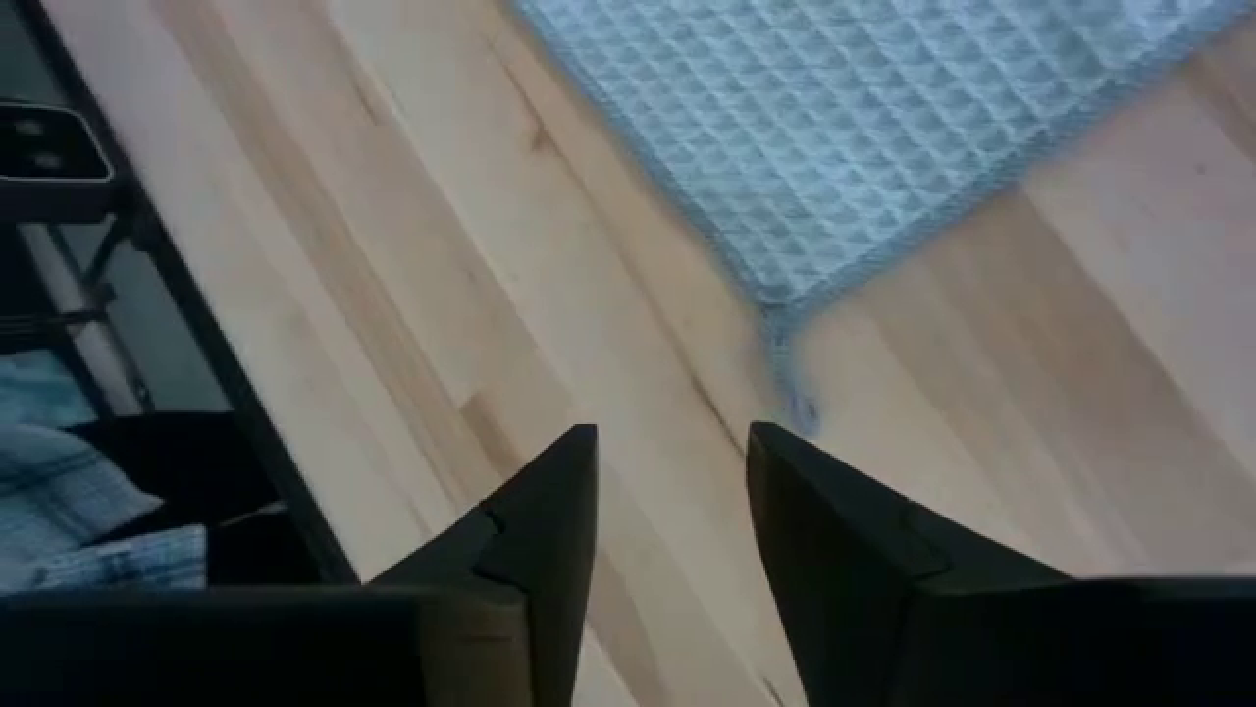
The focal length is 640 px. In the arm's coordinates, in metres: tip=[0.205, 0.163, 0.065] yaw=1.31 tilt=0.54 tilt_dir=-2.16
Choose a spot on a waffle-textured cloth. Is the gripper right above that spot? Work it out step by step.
Waffle-textured cloth: pixel (827, 118)
Spot straight below the gripper: (795, 375)
Error right in the image ≈ 0.003 m
Error up in the image ≈ 0.065 m
Image right, in the arm's axes = (cos(yaw), sin(yaw)) = (cos(1.31), sin(1.31)) = (0.258, 0.966)
Image up, in the arm's axes = (-sin(yaw), cos(yaw)) = (-0.966, 0.258)
Move = error right · image right + error up · image up = 0.003 · (0.258, 0.966) + 0.065 · (-0.966, 0.258) = (-0.062, 0.020) m
Target = tip + move = (0.205, 0.163) + (-0.062, 0.020) = (0.143, 0.183) m
Length of the move = √((-0.062)² + 0.020²) = 0.065 m
Lined up (within 0.02 m)? 0.065 ≥ 0.02, so no
